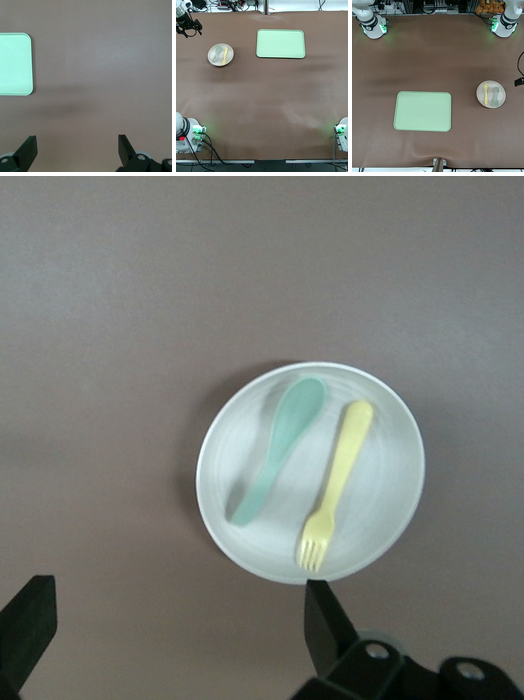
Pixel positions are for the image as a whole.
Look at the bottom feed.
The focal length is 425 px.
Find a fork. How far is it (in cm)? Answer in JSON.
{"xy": [335, 484], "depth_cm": 38.2}
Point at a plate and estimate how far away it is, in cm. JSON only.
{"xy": [390, 503], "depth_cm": 39.0}
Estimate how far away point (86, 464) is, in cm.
37.3
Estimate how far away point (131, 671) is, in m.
0.42
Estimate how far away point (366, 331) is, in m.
0.36
